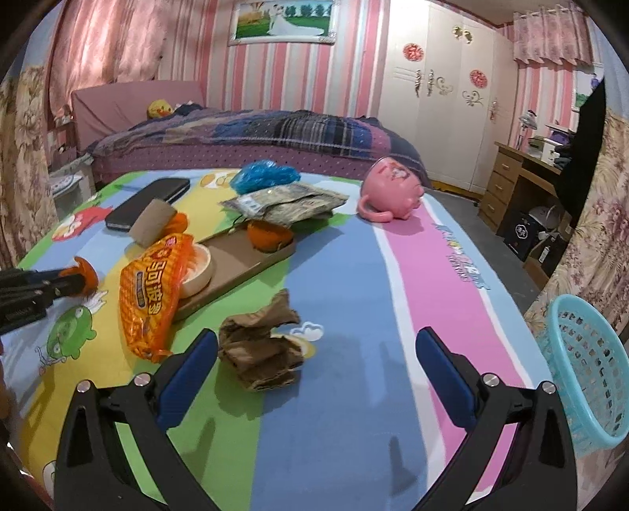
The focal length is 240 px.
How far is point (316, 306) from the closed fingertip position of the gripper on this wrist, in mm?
60

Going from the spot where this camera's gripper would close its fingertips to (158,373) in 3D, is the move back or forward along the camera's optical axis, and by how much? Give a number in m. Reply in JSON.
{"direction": "back", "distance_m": 0.062}

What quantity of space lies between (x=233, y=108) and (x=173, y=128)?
197.4 centimetres

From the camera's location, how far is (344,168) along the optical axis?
1.012 meters

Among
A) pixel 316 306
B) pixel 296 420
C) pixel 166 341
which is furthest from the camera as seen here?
pixel 316 306

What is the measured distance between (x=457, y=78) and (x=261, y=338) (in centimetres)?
278.2

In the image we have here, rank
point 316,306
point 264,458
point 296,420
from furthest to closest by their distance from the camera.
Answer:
point 316,306, point 296,420, point 264,458

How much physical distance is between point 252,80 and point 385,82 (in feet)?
5.352

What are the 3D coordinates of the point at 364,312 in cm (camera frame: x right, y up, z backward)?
(4.0, -4.3, -18.9)

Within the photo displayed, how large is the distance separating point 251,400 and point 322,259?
151 millimetres

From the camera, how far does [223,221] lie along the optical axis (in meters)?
0.286

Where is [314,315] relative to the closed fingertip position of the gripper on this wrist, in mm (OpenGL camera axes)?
(-2, -7, -52)

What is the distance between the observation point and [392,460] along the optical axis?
0.096 metres

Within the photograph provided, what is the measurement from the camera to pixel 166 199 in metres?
0.300

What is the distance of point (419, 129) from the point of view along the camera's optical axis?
6.589ft

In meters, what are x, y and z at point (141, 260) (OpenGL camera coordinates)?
(-0.152, -0.002, -0.172)

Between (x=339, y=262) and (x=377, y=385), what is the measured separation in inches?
5.04

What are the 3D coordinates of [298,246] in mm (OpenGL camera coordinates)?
(-17, 12, -255)

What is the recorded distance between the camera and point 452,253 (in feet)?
0.885

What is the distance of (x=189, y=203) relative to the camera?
1.040 feet

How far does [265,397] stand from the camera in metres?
0.125

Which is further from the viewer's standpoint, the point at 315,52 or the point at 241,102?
the point at 241,102

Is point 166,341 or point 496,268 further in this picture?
point 496,268

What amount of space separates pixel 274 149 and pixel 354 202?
2.591 ft

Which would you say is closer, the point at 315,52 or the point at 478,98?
the point at 478,98

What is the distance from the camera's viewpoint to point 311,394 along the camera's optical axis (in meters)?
0.130

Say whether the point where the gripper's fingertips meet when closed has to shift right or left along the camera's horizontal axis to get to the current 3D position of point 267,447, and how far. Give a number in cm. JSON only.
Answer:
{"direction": "left", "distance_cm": 2.7}
